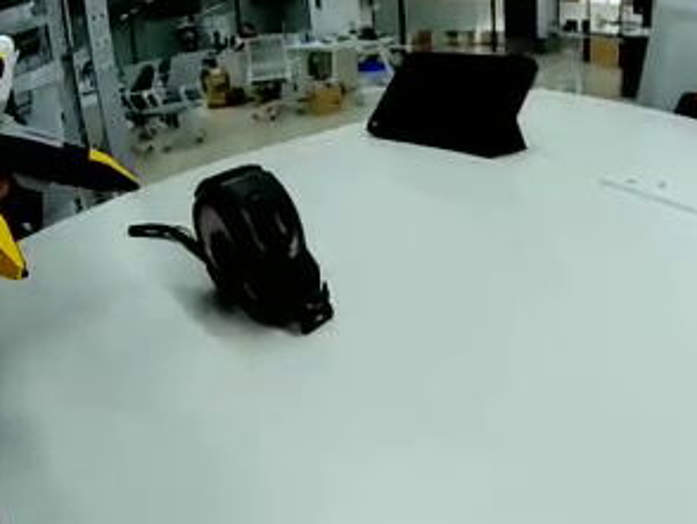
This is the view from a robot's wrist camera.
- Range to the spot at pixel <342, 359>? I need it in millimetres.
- 256 mm.
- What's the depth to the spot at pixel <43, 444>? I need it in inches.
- 8.4 in.
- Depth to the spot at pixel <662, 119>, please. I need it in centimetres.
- 69.0 cm.
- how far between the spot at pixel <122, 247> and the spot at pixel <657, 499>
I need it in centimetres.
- 44.8 cm.
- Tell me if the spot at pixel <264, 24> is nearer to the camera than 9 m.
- Yep.
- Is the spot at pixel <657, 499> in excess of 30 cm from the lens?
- Nope.
